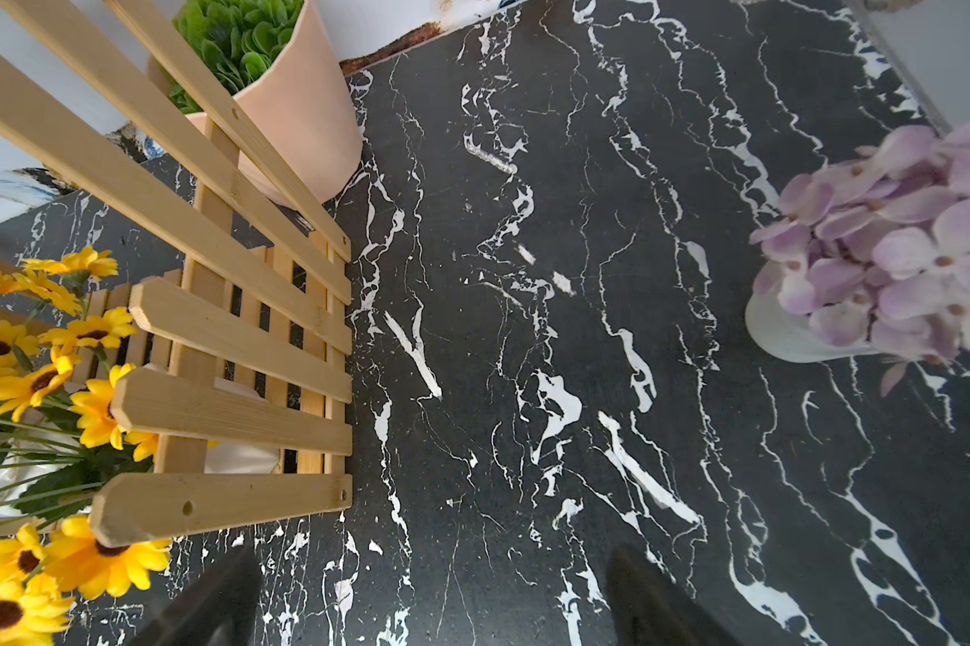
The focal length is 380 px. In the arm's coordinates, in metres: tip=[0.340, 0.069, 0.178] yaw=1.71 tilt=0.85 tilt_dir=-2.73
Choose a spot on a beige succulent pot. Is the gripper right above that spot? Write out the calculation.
Beige succulent pot: at (297, 104)
Going straight down, the gripper lands at: (508, 520)
Error right in the picture ≈ -0.124 m
Error up in the picture ≈ 0.257 m
Picture right, in the arm's axes = (cos(yaw), sin(yaw)) = (cos(1.71), sin(1.71)) = (-0.139, 0.990)
Picture up, in the arm's axes = (-sin(yaw), cos(yaw)) = (-0.990, -0.139)
Move = error right × picture right + error up × picture up = -0.124 × (-0.139, 0.990) + 0.257 × (-0.990, -0.139) = (-0.237, -0.158) m
Target = tip + move = (0.340, 0.069) + (-0.237, -0.158) = (0.103, -0.089) m
Distance to move = √((-0.237)² + (-0.158)²) = 0.285 m
Lined up (within 0.02 m)? 0.285 ≥ 0.02, so no
